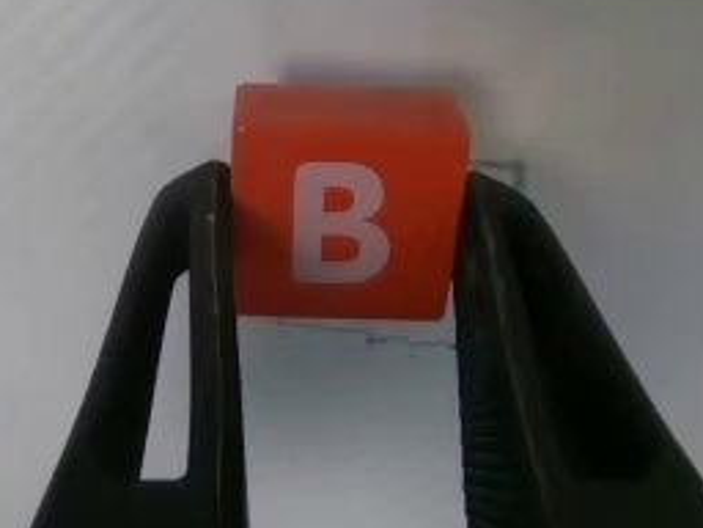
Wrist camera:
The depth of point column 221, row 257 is 0.11 meters.
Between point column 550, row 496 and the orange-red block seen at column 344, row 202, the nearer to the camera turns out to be point column 550, row 496.
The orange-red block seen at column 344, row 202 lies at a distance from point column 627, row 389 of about 0.04 meters.
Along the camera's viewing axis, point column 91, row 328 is 0.16 meters out.
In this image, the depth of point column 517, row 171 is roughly 0.15 meters.
